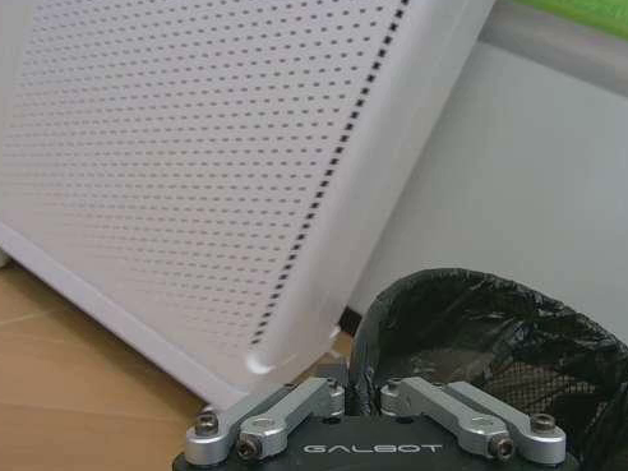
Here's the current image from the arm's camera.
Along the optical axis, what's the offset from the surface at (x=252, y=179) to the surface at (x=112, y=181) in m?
~0.095 m
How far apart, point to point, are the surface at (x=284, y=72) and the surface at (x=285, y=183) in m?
~0.127 m
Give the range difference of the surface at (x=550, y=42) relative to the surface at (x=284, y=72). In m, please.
~0.347 m
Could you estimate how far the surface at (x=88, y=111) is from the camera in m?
~0.722 m
